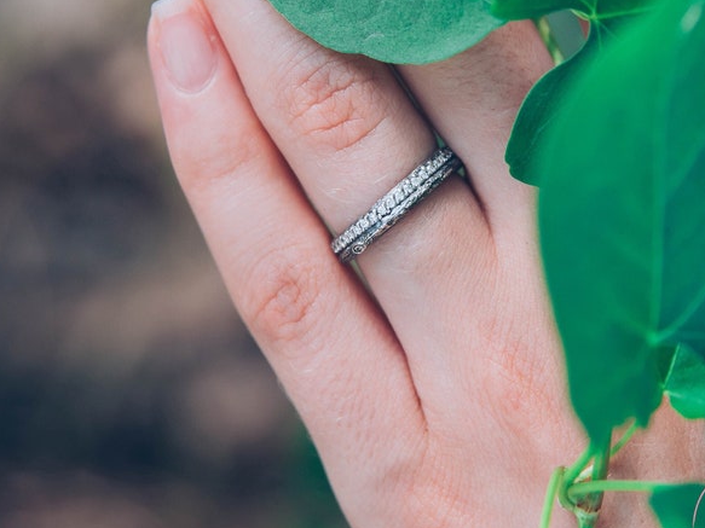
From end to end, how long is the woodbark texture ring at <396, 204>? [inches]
0.7 in

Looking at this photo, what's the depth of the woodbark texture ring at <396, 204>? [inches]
6.7 in

